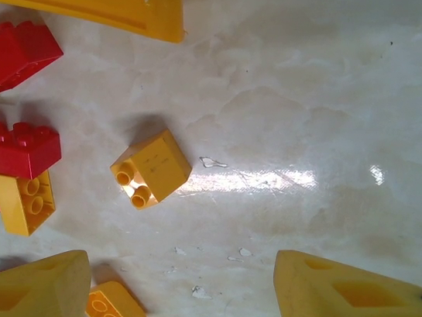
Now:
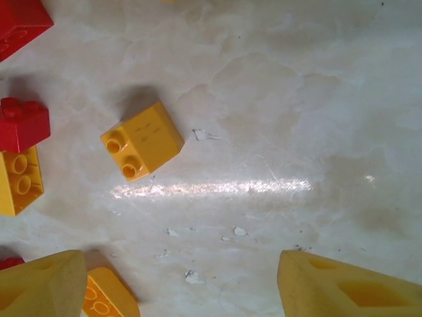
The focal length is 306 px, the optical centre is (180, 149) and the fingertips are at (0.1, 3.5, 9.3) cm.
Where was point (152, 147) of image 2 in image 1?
[160, 177]
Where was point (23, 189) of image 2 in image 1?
[36, 209]
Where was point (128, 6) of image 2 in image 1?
[137, 39]
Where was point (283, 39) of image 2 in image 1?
[291, 74]
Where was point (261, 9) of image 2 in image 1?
[269, 45]
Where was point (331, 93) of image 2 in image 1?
[338, 126]
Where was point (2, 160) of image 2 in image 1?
[16, 184]
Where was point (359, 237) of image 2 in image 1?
[363, 262]
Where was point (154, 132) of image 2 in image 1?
[162, 163]
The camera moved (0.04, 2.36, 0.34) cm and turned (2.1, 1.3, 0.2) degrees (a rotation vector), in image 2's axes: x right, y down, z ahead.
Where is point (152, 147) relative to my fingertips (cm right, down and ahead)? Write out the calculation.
Match in image 1: (160, 177)
Lens distortion: small
Corrected for the turn = (160, 177) rotated by (-2.1, -1.3, -0.2) degrees = (153, 188)
Parallax in y = 188 - 147 = 41 px
Pixels from centre = 188 - 149 = 39 px
Depth = (focal length * move down - pixels from centre * move ahead) / parallax = (306 * 2.36 - 39 * 0.34) / 41 = (722.16 - 13.26) / 41 = 708.9 / 41 = 17.3 cm
Right of the camera = (x - centre x) * depth / focal length = (152 - 180) * 17.3 / 306 = -1.6 cm
Down from the camera = (y - centre y) * depth / focal length = (147 - 149) * 17.3 / 306 = -0.1 cm
Offset = (right, down, depth) - fingertips = (-1.6, -0.1, 17.3) - (0.1, 3.5, 9.3) = (-1.7, -3.6, 8.0) cm
Would the fingertips close on that exact spot? no
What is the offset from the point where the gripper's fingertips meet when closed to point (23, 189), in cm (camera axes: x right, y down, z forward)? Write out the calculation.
Match in image 1: (36, 209)
Lens distortion: small
Corrected for the turn = (36, 209) rotated by (-2.1, -1.3, -0.2) degrees = (26, 222)
Parallax in y = 222 - 189 = 33 px
Pixels from centre = 222 - 149 = 73 px
Depth = (focal length * move down - pixels from centre * move ahead) / parallax = (306 * 2.36 - 73 * 0.34) / 33 = (722.16 - 24.82) / 33 = 697.34 / 33 = 21.1 cm
Right of the camera = (x - centre x) * depth / focal length = (23 - 180) * 21.1 / 306 = -10.8 cm
Down from the camera = (y - centre y) * depth / focal length = (189 - 149) * 21.1 / 306 = 2.8 cm
Offset = (right, down, depth) - fingertips = (-10.8, 2.8, 21.1) - (0.1, 3.5, 9.3) = (-10.9, -0.7, 11.8) cm
Would the fingertips close on that exact spot? no
